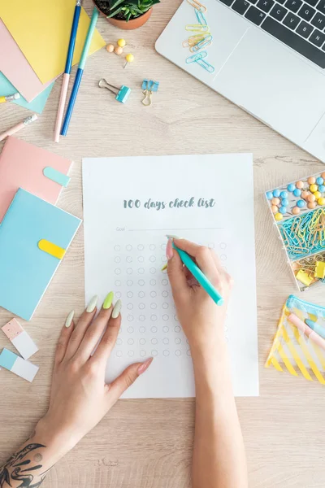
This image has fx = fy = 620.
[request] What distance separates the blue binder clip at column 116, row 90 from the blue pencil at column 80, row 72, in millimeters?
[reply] 48 mm
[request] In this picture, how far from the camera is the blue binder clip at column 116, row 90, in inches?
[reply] It's roughly 30.1 in from the lens.
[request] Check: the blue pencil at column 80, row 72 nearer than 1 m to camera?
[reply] Yep.
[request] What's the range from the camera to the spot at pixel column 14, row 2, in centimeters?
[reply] Looks like 75.2 cm.
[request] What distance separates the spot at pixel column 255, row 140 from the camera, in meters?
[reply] I'd say 0.766 m.
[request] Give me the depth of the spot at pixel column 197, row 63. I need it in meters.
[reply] Roughly 0.748 m from the viewpoint.
